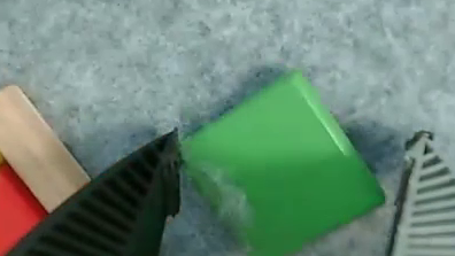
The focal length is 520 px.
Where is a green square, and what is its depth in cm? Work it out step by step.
Pixel: (283, 173)
Edge pixels: (237, 107), (320, 235)
Apparent size = √((320 - 237)² + (235 - 107)²) = 153 px
Physical size ≈ 3.5 cm
Depth = focal length · physical size / apparent size = 520 · 3.5 / 153 = 11.9 cm
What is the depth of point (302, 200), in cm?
11.7
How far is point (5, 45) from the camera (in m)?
0.127
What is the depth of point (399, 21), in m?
0.119
